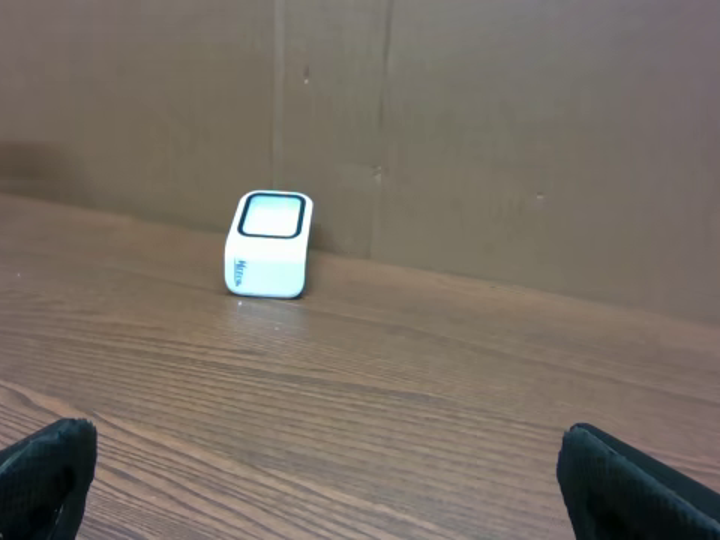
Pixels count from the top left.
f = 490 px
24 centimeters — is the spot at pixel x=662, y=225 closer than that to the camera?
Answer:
no
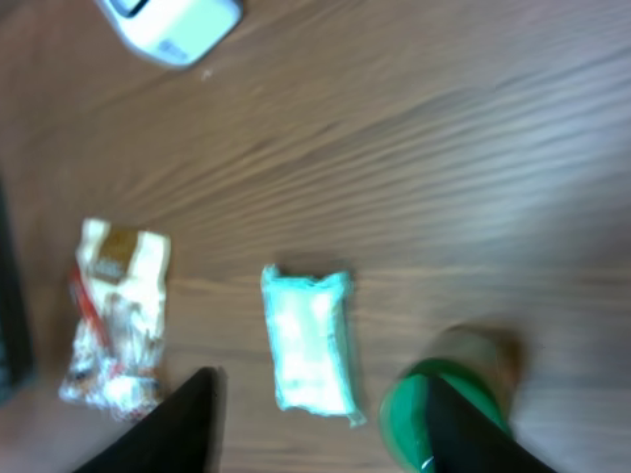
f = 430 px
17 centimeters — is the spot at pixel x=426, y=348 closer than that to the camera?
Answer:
no
